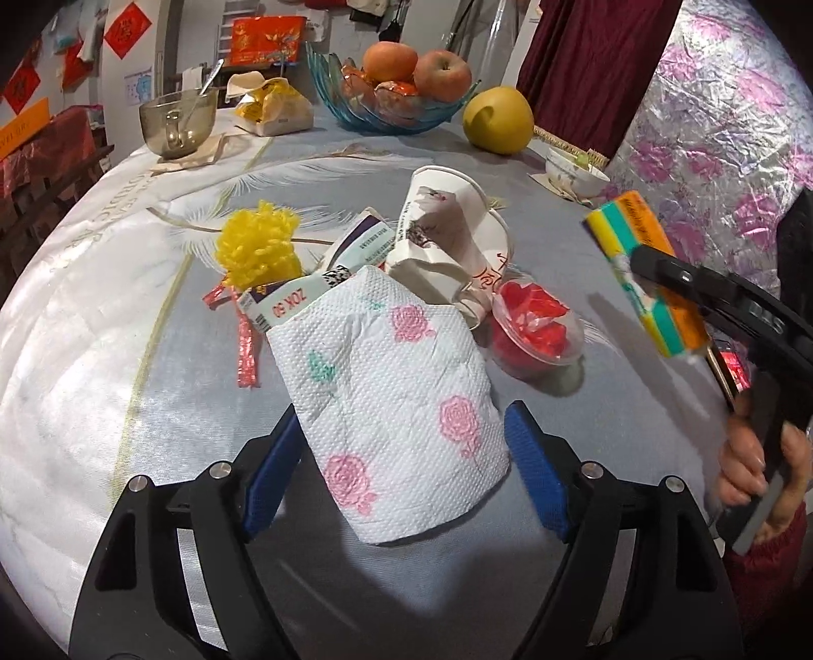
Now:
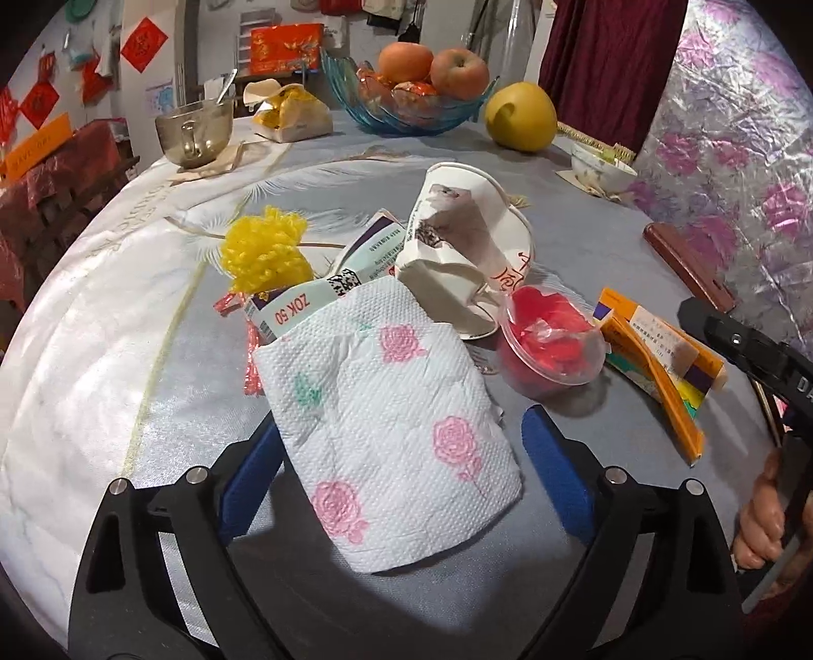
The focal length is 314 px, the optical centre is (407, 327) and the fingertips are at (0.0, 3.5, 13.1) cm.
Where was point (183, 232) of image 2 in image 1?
[167, 224]
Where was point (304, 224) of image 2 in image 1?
[297, 220]
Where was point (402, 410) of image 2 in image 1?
[411, 389]
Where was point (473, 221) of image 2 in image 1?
[457, 223]
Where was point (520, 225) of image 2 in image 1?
[499, 227]
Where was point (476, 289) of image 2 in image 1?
[460, 287]
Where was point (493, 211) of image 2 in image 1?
[475, 213]
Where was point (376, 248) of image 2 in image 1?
[366, 245]
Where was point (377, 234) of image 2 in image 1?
[366, 232]
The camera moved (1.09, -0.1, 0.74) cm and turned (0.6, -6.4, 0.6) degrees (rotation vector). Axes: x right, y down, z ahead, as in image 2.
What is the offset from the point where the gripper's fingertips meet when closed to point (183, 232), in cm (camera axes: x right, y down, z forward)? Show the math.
Same point in image 1: (167, 224)
Lens distortion: too large to triangulate
Estimated depth ≈ 19.0 cm
Right of the camera ≈ -17.4 cm
Down from the camera ≈ -7.3 cm
Offset = (right, down, depth) - fingertips = (-17.4, -7.3, 19.0) - (0.0, 3.5, 13.1) = (-17.4, -10.8, 5.9) cm
Between the fingers? no
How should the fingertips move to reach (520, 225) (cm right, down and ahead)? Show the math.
Same point in image 1: (499, 227)
Lens distortion: too large to triangulate
Estimated depth ≈ 17.5 cm
Right of the camera ≈ 6.9 cm
Down from the camera ≈ -6.2 cm
Offset = (right, down, depth) - fingertips = (6.9, -6.2, 17.5) - (0.0, 3.5, 13.1) = (6.9, -9.7, 4.4) cm
Between the fingers? no
